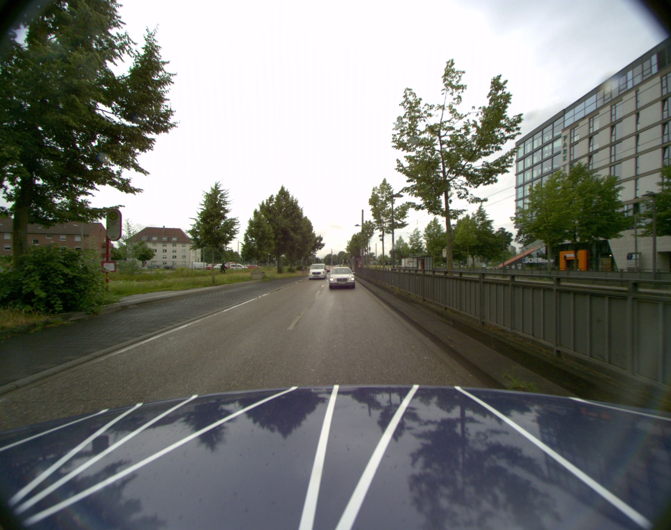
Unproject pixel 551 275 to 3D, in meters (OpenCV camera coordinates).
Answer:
(14.64, 0.54, 16.10)

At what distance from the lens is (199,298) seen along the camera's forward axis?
455 inches

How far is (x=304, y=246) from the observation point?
44328 millimetres

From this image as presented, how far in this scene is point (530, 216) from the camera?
1703 cm

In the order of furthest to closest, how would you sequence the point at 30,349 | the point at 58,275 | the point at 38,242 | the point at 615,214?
the point at 38,242
the point at 615,214
the point at 58,275
the point at 30,349

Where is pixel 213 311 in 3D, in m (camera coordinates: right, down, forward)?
(-4.57, 1.64, 8.73)

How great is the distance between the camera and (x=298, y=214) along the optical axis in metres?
34.7

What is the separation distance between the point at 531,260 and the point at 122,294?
205 feet

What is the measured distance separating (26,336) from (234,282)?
1482cm

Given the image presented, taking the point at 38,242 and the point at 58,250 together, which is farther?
the point at 38,242

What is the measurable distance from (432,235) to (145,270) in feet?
119

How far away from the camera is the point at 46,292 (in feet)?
20.5

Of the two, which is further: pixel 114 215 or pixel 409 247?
pixel 409 247

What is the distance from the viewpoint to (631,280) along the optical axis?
12.0 m

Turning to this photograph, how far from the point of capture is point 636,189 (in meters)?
31.1

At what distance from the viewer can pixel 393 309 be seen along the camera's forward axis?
7.82 meters

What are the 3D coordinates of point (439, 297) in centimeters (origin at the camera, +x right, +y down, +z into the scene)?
(253, 75, 581)

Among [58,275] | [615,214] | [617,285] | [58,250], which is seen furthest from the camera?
[615,214]

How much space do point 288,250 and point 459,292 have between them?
37341 millimetres

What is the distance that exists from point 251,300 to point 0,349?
741 cm

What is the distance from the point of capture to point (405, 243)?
55085 mm

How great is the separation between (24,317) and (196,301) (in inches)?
201
